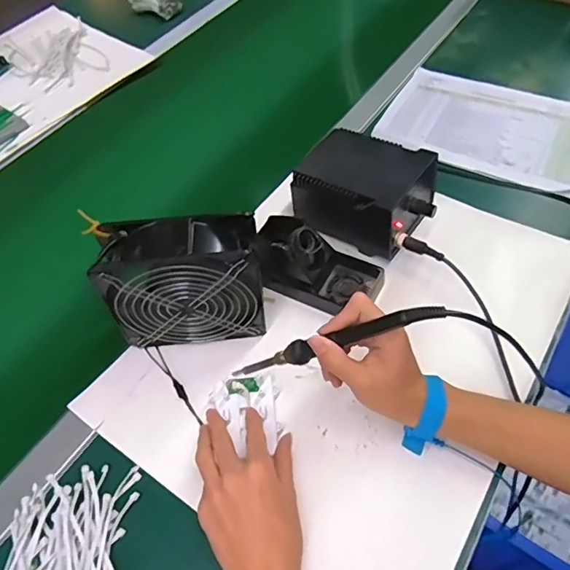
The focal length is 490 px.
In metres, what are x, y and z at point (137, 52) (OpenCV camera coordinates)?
(-0.272, -0.427, 0.896)

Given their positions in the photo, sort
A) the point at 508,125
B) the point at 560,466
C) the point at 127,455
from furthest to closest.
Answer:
the point at 508,125
the point at 127,455
the point at 560,466

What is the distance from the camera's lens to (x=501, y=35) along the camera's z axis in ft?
2.703

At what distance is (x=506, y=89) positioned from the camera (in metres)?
0.751

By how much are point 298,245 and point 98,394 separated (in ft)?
0.859

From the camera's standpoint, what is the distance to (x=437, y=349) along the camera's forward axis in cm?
50.5

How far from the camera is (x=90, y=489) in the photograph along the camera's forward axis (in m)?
0.446

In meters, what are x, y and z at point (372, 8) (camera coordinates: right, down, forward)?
(0.252, -0.799, 1.407)

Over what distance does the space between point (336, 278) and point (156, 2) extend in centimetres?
72.5

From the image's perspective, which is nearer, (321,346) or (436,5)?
(321,346)

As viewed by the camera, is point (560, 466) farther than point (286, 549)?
Yes

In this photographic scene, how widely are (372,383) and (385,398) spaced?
0.022 metres

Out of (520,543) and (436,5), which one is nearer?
(520,543)

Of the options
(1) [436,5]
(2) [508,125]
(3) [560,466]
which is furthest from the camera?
(1) [436,5]

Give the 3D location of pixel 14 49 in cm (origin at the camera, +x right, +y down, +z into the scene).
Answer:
(-51.9, -45.3, 93.5)

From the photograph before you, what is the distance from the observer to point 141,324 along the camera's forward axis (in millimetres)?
498

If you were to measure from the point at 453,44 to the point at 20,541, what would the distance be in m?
0.910

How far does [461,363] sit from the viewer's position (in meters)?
0.501

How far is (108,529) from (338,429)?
22.6 centimetres

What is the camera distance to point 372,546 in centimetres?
42.1

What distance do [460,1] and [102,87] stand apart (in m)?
0.711

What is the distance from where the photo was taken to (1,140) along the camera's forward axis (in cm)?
77.0

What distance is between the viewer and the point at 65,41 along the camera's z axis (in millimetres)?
929
